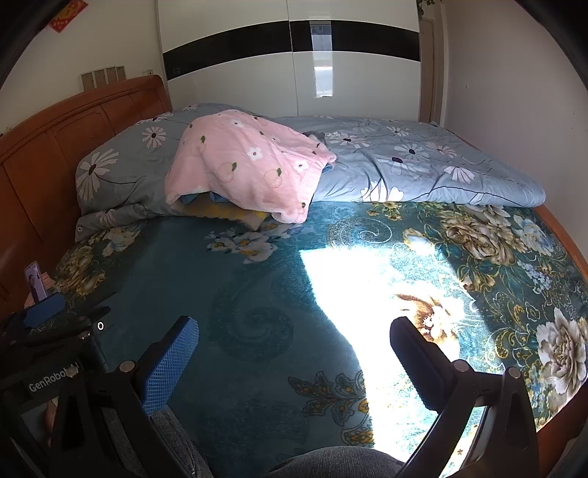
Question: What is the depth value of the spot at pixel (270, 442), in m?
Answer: The depth is 0.207 metres.

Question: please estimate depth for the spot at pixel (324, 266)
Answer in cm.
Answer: The camera is 41.8 centimetres from the spot at pixel (324, 266).

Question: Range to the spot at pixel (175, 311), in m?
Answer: Around 0.370 metres.

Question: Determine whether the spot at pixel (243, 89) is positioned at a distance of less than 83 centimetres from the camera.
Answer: No

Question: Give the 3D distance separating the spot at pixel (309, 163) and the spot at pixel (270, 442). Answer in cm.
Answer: About 54.1 centimetres apart.

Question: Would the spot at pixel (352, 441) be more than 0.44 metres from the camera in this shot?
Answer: No

